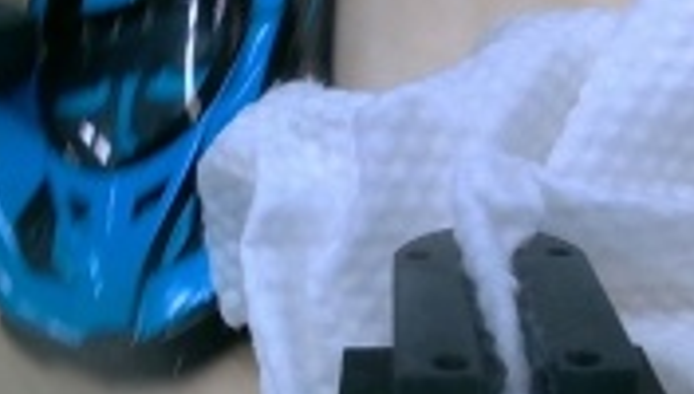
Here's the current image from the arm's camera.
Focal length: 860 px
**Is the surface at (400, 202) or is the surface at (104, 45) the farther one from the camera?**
the surface at (104, 45)

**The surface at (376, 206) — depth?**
about 10.0 centimeters

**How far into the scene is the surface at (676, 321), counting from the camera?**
about 9.6 centimeters

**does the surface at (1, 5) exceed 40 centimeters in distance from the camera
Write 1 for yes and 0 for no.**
0

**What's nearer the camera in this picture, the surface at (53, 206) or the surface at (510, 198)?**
the surface at (510, 198)

